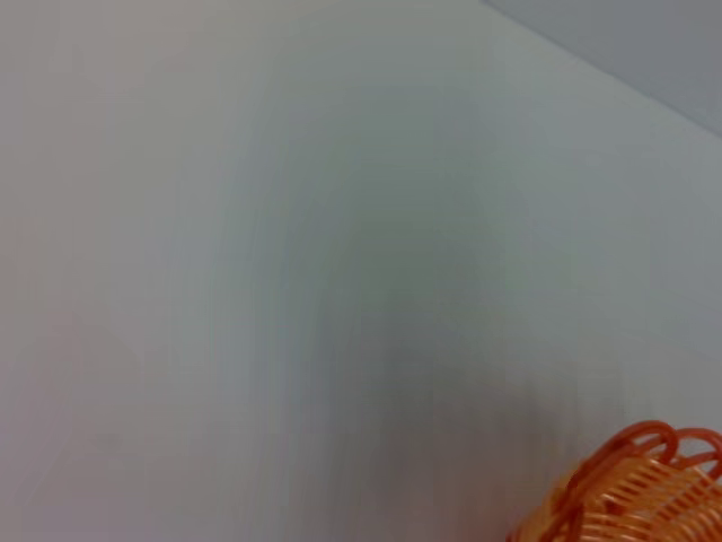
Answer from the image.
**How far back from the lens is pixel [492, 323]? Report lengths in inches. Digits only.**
10.6

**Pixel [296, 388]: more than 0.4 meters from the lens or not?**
no

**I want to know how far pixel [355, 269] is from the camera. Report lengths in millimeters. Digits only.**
239

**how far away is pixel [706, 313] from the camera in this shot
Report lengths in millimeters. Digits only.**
364

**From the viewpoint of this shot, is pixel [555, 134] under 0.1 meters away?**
no

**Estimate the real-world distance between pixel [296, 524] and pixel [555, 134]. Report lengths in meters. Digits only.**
0.227

